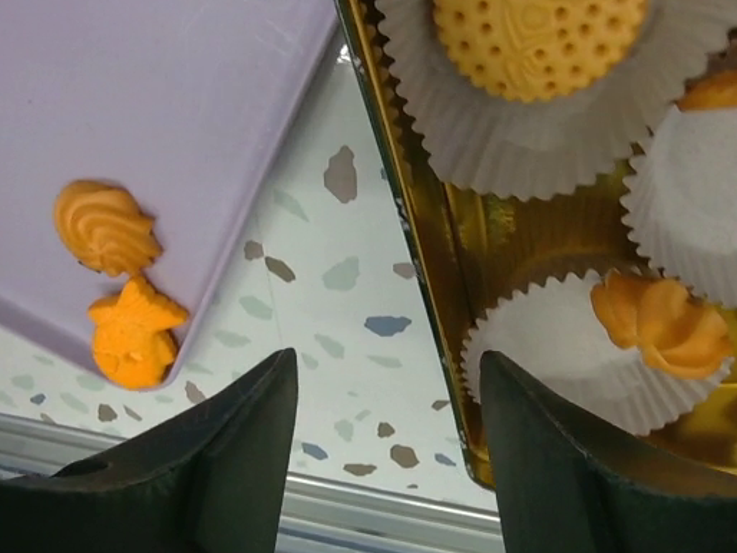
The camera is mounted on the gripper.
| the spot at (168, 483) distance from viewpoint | 67 mm |
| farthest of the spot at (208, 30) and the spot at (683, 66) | the spot at (208, 30) |
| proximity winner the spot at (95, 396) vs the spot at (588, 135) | the spot at (588, 135) |
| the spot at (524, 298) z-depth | 157 mm |
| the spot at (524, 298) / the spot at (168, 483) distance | 114 mm |
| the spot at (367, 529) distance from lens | 330 mm |
